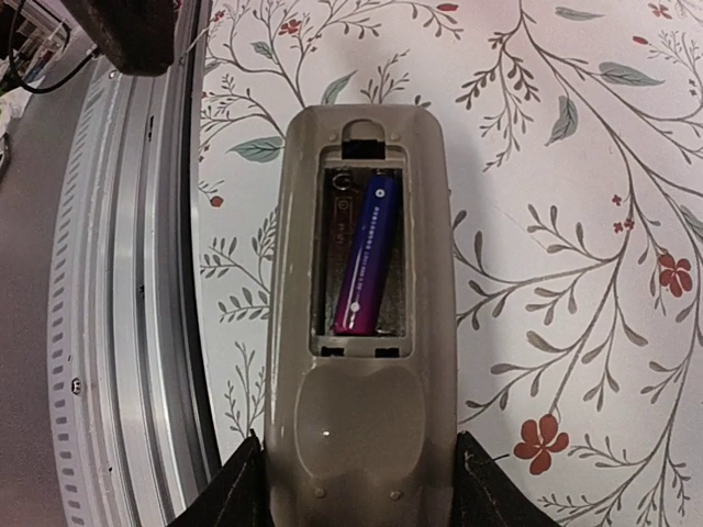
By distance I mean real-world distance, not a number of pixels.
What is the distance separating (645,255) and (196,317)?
0.19 m

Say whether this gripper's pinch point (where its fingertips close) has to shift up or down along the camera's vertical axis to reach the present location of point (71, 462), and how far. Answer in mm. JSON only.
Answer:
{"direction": "down", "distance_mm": 72}

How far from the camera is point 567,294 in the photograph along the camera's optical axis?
10.9cm

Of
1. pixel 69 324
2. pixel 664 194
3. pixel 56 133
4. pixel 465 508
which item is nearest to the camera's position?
pixel 465 508

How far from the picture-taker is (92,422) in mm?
163

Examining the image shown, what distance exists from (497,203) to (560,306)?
0.04 meters

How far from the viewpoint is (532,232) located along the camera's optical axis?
0.12 metres

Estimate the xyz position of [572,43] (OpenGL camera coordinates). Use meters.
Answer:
(0.101, 0.100, -0.132)

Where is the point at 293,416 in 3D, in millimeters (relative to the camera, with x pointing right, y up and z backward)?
(-14, -36, -82)

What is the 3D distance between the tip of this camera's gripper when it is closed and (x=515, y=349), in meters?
0.06

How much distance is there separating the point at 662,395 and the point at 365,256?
0.11 m

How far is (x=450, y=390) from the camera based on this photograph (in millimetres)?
86

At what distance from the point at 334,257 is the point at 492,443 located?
77mm

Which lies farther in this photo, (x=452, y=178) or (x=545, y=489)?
(x=452, y=178)

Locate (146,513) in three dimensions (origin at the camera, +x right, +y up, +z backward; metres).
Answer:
(-0.103, -0.125, -0.137)

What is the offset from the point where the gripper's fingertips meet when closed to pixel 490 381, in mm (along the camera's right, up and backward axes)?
(42, 14, -17)

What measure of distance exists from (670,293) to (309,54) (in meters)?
0.20

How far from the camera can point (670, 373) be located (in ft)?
0.29

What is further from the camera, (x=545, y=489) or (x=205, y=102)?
(x=205, y=102)

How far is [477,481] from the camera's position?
69mm

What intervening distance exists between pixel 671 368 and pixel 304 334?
4.60 inches

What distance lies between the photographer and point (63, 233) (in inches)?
8.85

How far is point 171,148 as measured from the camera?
208 mm

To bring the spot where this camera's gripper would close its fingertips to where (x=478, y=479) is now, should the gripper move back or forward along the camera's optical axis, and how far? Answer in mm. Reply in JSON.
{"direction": "back", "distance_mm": 24}

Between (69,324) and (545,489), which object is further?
(69,324)

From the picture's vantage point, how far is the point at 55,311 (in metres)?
0.20

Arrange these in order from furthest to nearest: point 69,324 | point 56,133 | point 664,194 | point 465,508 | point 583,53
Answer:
point 56,133, point 69,324, point 583,53, point 664,194, point 465,508
